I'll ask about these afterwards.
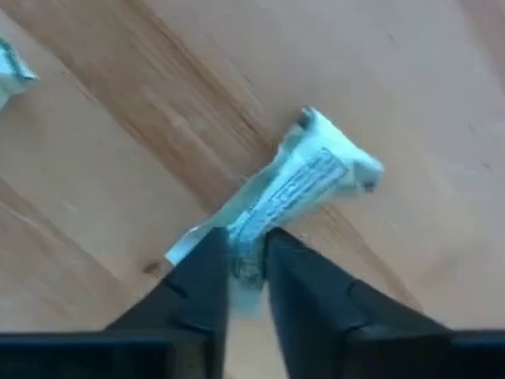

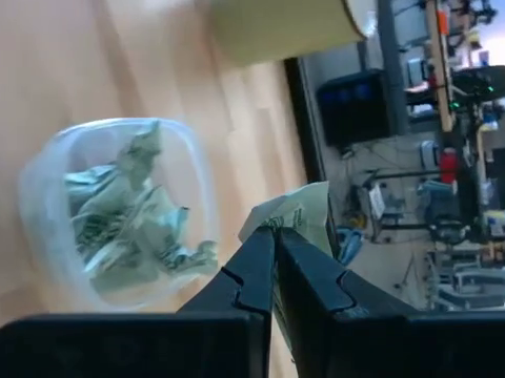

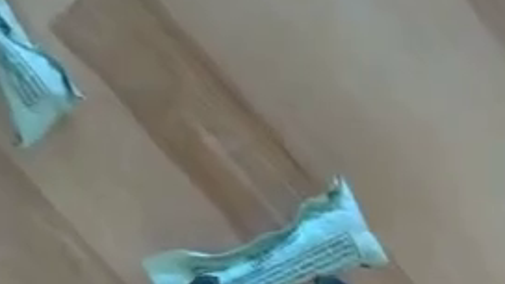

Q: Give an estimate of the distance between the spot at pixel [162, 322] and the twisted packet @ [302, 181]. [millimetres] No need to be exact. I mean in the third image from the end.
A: approximately 52 millimetres
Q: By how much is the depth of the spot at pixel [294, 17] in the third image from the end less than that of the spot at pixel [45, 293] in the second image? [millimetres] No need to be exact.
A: 71 millimetres
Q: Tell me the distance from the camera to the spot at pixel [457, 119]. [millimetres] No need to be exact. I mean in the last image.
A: approximately 154 millimetres
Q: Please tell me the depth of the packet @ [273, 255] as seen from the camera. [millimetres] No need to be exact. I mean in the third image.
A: approximately 149 millimetres
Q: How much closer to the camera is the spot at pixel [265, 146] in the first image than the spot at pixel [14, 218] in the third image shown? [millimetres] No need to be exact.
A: 47 millimetres
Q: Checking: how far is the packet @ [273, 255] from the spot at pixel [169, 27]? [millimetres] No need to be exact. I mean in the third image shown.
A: approximately 62 millimetres
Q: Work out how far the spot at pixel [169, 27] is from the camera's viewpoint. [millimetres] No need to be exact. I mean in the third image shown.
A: approximately 150 millimetres
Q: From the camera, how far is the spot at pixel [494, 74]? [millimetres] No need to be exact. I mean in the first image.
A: approximately 111 millimetres
